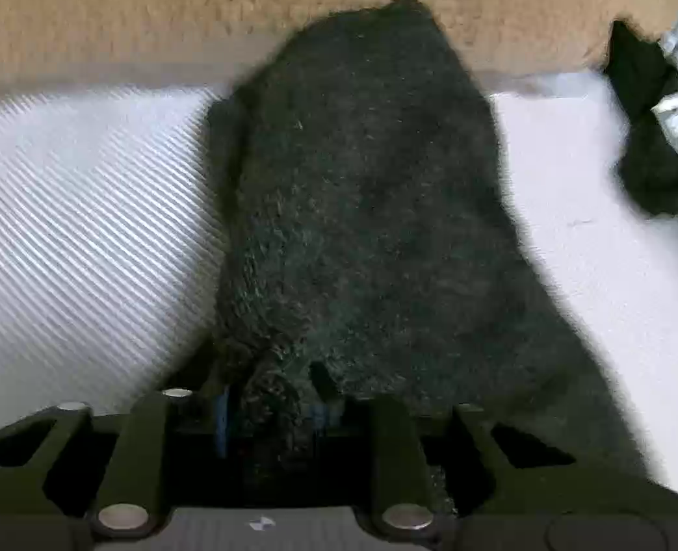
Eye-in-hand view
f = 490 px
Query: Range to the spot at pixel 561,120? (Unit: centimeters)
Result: Approximately 38.8 cm.
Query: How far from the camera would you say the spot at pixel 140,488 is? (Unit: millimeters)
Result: Approximately 64 mm.
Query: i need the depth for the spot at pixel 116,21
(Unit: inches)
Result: Approximately 11.1 in.
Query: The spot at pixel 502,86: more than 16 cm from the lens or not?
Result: Yep.
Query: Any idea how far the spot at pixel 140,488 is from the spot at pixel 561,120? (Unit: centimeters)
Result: Approximately 43.0 cm.
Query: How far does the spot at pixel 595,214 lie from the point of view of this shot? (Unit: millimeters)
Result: Approximately 323 mm.
